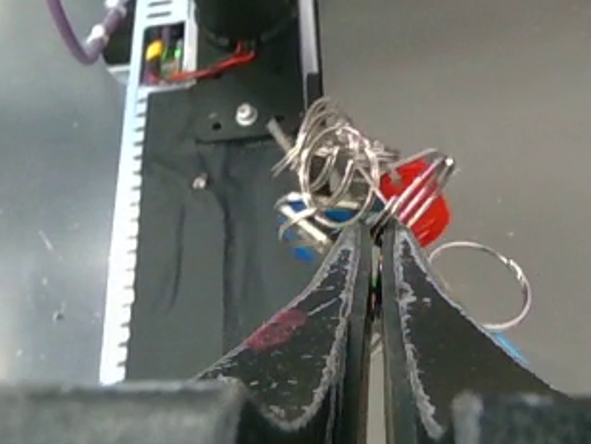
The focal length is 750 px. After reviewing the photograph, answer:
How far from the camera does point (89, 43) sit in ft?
1.74

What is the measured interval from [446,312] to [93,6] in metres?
0.52

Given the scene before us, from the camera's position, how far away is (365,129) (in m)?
0.47

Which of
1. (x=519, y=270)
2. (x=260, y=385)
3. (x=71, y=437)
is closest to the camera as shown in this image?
(x=71, y=437)

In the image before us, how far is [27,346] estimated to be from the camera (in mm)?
449

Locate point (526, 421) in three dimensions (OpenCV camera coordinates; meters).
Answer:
(0.010, 0.009, 0.034)

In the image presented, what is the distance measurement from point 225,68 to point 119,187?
10.2 cm

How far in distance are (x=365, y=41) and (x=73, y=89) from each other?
0.20 m

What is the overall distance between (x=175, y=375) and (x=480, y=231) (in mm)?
185

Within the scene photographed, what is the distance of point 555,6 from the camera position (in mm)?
487

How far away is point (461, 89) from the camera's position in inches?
18.62

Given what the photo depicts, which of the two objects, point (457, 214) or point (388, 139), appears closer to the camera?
point (457, 214)

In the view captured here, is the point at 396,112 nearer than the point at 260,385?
No

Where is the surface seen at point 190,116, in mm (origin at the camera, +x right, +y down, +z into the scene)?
(-66, -69, 495)

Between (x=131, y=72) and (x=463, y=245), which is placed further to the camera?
(x=131, y=72)

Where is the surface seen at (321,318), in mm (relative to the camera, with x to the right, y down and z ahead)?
(4, 12, 99)

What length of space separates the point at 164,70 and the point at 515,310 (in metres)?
0.28

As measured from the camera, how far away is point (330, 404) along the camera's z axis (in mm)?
70

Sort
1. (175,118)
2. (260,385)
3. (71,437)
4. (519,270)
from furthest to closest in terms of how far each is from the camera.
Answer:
1. (175,118)
2. (519,270)
3. (260,385)
4. (71,437)

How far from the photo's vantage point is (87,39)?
543mm

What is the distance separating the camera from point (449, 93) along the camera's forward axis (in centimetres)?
47.3

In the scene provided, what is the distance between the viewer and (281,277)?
0.44 m
